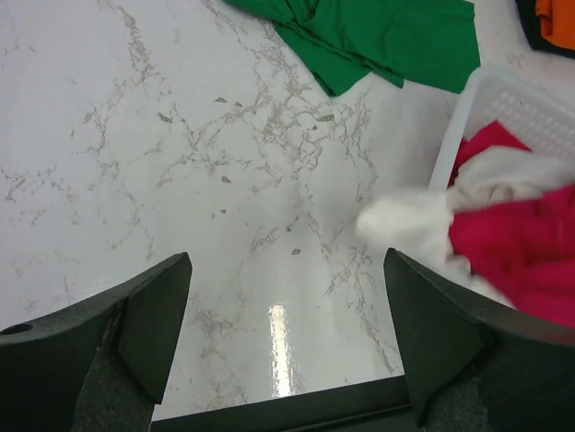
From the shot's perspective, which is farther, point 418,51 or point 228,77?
point 418,51

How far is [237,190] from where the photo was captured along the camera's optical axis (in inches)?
14.84

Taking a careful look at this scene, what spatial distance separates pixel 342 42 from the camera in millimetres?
456

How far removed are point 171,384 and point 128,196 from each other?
175 mm

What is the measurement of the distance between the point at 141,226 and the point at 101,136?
0.096 meters

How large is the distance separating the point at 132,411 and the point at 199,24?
419 millimetres

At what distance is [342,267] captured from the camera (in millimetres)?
396

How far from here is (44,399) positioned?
2.43 inches

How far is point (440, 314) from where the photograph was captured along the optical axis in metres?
0.093

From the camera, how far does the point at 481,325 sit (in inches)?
2.94

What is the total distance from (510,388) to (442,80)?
21.12 inches

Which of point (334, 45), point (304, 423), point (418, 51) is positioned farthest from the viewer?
point (418, 51)

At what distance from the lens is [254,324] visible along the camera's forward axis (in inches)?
13.81

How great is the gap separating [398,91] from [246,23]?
0.707ft

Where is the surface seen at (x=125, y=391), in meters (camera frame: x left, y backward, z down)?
(0.041, -0.090, 0.044)

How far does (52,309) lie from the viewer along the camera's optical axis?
300 mm

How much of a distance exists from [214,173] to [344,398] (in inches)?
10.42

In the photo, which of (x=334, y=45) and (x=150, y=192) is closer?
(x=150, y=192)

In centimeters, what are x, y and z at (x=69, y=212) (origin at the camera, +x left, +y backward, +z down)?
(19.5, -32.1, -0.3)

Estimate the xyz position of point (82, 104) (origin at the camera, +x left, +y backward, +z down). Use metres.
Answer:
(0.198, -0.347, -0.107)

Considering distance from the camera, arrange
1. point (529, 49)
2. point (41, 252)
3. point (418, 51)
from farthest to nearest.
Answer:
point (529, 49), point (418, 51), point (41, 252)

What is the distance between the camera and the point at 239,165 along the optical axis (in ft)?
1.261

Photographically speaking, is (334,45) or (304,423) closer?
(304,423)
